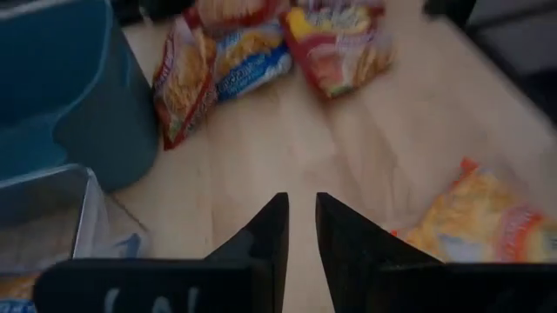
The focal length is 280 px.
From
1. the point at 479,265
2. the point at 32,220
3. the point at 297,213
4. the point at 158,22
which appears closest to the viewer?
the point at 479,265

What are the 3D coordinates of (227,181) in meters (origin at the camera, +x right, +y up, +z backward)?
(-0.053, -0.022, -0.283)

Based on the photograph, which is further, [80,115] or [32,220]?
[32,220]

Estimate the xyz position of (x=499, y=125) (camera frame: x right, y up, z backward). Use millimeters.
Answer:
(215, 33, -274)

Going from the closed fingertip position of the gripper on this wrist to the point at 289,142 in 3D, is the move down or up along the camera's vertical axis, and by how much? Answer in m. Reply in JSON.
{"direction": "up", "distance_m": 0.037}

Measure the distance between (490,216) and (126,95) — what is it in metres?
0.311

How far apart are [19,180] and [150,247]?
11.1 centimetres

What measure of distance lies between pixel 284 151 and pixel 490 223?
0.181 meters

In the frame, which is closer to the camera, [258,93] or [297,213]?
[297,213]

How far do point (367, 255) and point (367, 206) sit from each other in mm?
198

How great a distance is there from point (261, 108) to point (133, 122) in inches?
5.34

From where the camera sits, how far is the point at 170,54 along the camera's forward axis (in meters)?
0.284

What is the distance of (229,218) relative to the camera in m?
0.261

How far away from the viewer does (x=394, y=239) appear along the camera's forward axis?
0.068 meters

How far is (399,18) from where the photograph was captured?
38.3 cm

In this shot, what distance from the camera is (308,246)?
0.238 meters

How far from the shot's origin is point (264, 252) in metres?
0.062

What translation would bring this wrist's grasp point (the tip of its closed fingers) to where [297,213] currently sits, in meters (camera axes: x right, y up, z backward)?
(0.005, -0.030, -0.146)

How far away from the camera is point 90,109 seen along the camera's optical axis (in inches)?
8.51

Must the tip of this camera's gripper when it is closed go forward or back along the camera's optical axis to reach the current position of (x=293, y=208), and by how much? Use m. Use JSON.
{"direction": "forward", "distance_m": 0.149}

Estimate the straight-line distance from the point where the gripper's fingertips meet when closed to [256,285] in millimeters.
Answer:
74

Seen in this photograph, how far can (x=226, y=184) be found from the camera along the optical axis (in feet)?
0.923

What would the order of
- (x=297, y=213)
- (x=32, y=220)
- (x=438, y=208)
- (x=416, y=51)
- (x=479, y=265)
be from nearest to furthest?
(x=479, y=265) → (x=438, y=208) → (x=297, y=213) → (x=32, y=220) → (x=416, y=51)

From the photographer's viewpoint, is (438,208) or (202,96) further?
(202,96)

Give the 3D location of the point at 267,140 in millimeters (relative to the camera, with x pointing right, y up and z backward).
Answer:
(-14, 20, -304)

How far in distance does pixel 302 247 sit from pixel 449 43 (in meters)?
0.307

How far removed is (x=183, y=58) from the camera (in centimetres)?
27.7
